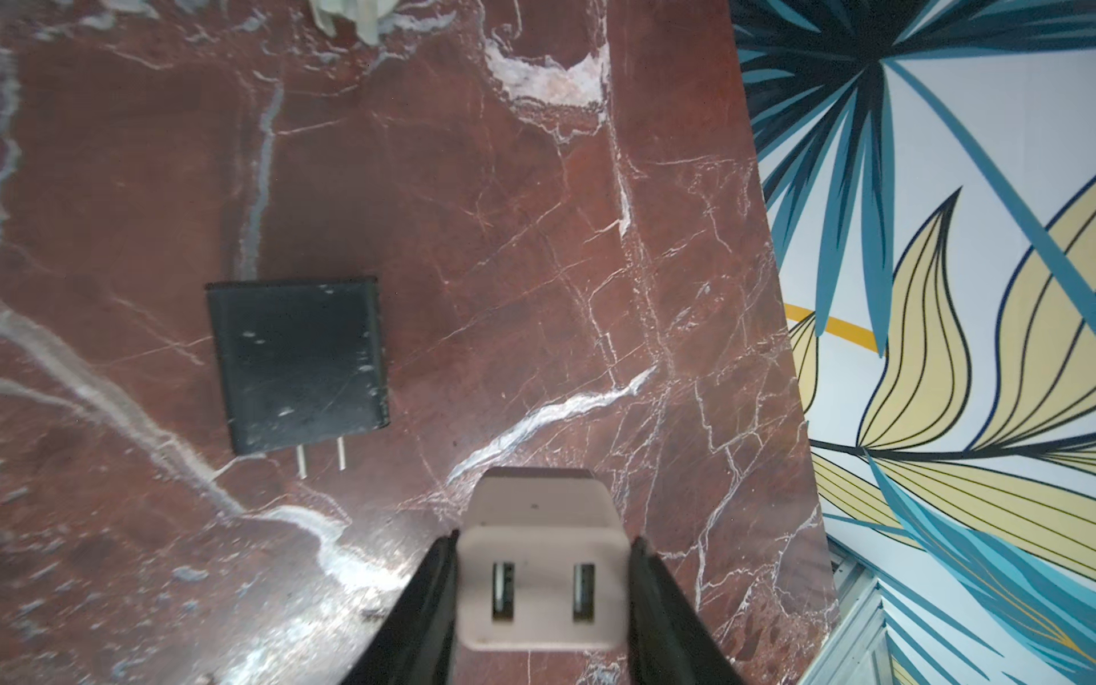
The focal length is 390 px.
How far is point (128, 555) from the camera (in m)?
0.132
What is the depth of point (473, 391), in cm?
18.1
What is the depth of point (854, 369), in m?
0.318
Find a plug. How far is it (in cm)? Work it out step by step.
Pixel: (542, 543)
Edge pixels: (457, 558), (627, 560)
Apparent size = sqrt((627 - 457)**2 + (560 - 558)**2) = 170 px
True size ~ 3.8 cm
Distance = focal length * true size / apparent size = 390 * 3.8 / 170 = 8.7 cm
